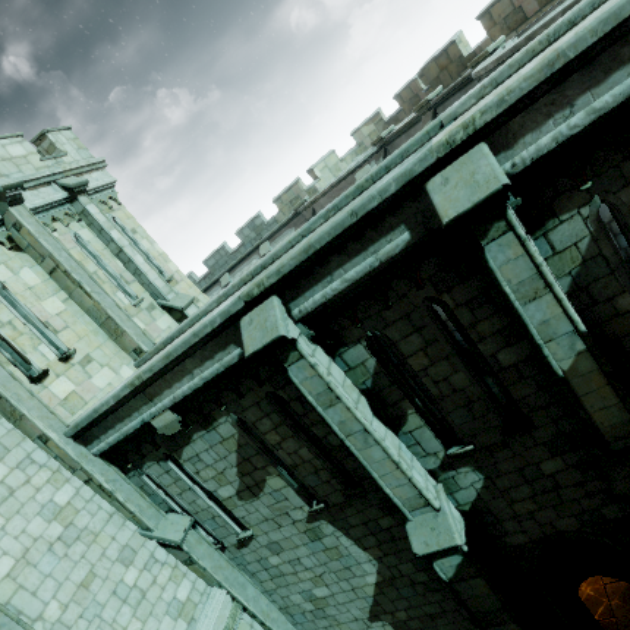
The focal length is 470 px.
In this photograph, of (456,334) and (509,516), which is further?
(456,334)

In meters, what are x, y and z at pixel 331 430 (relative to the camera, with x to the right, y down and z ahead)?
(0.27, 1.89, 7.43)

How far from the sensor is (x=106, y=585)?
8.36 m

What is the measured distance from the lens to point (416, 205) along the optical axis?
19.8ft

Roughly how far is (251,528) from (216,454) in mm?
2068

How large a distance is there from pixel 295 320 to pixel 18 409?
19.6 feet

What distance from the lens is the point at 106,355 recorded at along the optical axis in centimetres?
1172

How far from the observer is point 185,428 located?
8689 millimetres

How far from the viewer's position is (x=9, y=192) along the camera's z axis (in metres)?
11.1

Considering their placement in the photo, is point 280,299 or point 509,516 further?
point 509,516

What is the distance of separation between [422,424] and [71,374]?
8.08 m

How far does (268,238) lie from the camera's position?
29.2m

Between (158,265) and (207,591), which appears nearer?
(207,591)

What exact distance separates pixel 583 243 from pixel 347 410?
382cm

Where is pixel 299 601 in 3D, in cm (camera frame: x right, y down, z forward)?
(-35, 668, 1018)

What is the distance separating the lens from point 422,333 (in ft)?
22.8

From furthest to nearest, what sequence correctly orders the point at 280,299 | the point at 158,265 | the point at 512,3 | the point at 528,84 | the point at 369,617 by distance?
the point at 512,3
the point at 158,265
the point at 369,617
the point at 280,299
the point at 528,84

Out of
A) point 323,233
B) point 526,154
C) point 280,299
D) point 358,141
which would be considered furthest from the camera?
point 358,141

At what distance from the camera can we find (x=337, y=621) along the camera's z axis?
10095 mm

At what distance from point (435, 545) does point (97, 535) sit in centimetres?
656

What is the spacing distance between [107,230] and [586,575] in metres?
14.2

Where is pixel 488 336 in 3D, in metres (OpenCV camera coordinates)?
(2.44, 0.34, 6.76)

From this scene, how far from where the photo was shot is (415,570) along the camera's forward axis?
351 inches
